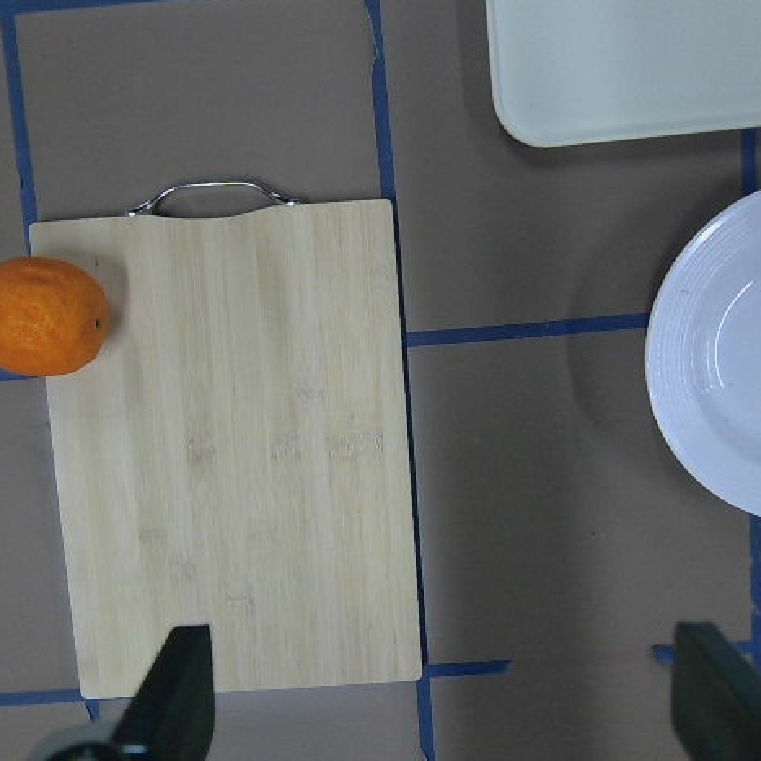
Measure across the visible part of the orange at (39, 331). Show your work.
True size ≈ 7.0 cm
Endpoints: (39, 258), (39, 375)
Apparent size = 375 - 258 = 117 px
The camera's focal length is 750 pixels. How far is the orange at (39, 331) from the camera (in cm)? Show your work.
Distance = focal length * true size / apparent size = 750 * 7.0 / 117 = 44.9 cm
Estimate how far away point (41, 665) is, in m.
0.54
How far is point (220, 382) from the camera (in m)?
0.51
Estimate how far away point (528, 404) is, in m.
0.52
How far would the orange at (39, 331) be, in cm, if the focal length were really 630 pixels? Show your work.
Distance = focal length * true size / apparent size = 630 * 7.0 / 117 = 37.7 cm
